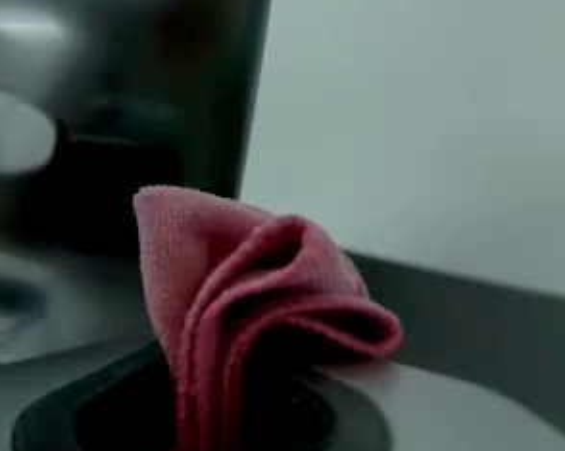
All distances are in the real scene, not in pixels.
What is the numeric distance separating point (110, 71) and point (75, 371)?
13.9cm

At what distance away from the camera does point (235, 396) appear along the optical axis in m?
0.083

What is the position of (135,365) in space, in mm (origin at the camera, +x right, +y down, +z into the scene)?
(-39, 41, 72)

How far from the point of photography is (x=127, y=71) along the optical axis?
0.392 feet

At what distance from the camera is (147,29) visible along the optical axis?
0.116 metres

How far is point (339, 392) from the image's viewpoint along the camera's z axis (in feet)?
0.237

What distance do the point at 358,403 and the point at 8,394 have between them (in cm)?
8.0

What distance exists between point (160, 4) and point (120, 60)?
0.120 feet

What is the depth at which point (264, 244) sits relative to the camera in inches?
3.75

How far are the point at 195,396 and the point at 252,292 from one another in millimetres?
37

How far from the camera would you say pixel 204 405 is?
0.261 feet

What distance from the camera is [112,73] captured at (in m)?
0.120

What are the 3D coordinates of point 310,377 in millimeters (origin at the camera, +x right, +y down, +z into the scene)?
(9, 42, 80)

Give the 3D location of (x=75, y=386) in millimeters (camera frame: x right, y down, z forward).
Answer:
(-45, 40, 53)

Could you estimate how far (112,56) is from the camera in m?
0.118

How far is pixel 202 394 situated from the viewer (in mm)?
80
